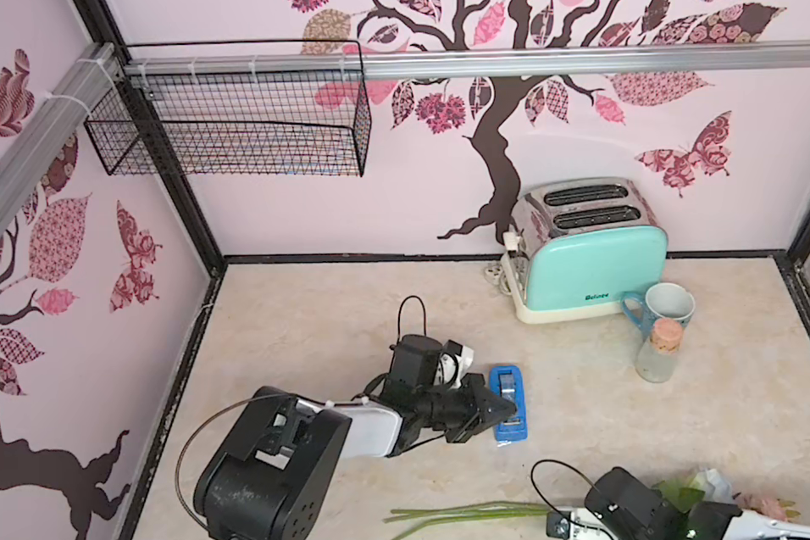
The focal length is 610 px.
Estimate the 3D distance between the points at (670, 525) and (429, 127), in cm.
73.8
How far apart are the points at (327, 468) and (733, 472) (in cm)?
66.5
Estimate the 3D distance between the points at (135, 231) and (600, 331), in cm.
80.6
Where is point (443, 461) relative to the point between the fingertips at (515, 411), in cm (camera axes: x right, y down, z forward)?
-11.2, 8.1, 1.9
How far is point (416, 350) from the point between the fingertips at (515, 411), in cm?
22.5
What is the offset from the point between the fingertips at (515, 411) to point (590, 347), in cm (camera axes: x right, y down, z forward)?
14.2, -9.0, 15.5
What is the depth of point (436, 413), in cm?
84.8
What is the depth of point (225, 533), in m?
0.549
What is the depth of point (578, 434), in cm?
98.8
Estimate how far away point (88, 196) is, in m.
0.880
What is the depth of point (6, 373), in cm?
73.2
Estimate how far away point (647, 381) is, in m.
1.052
